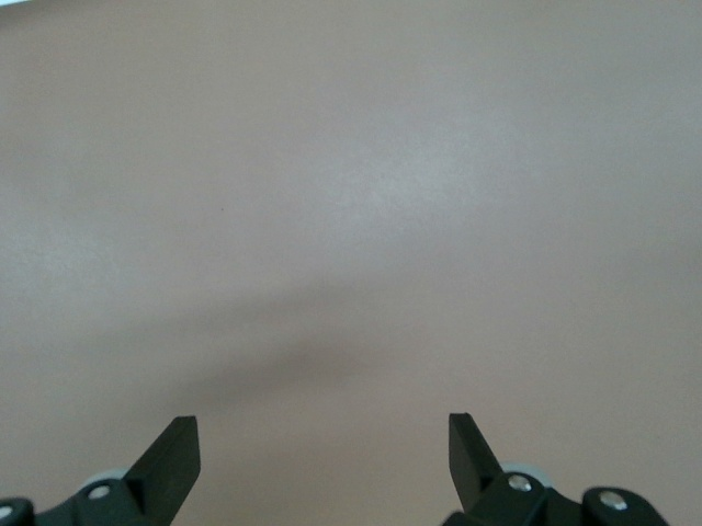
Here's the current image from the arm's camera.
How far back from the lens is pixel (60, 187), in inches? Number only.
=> 22.2
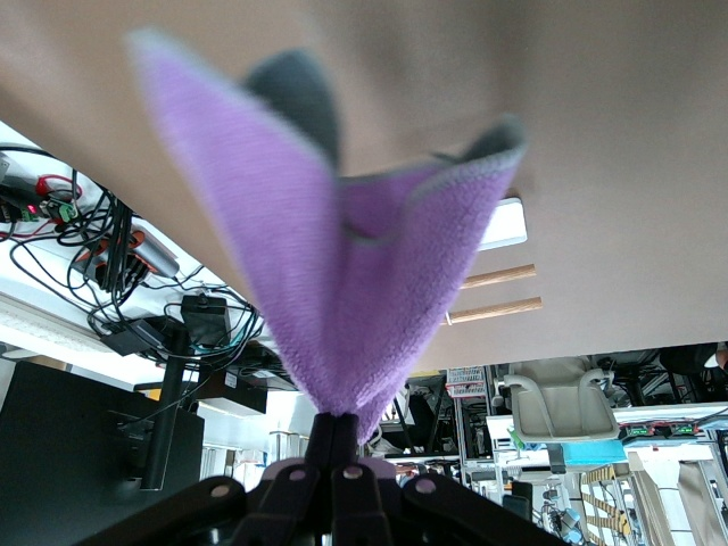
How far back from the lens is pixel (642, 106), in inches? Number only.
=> 17.0
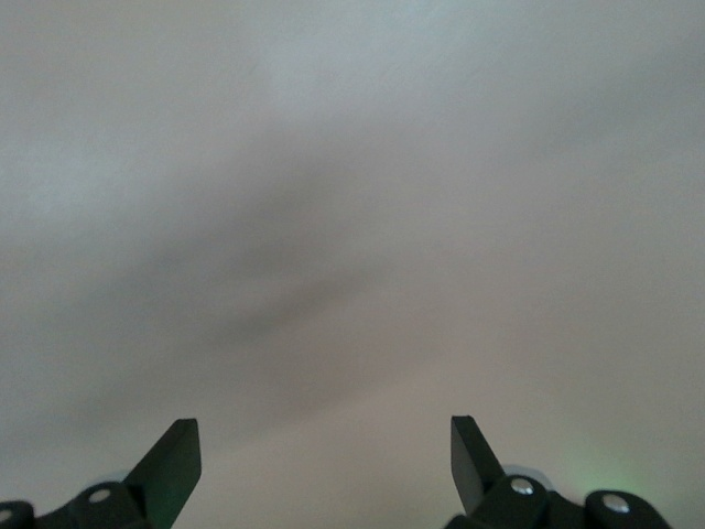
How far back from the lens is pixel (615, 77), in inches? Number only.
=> 14.8
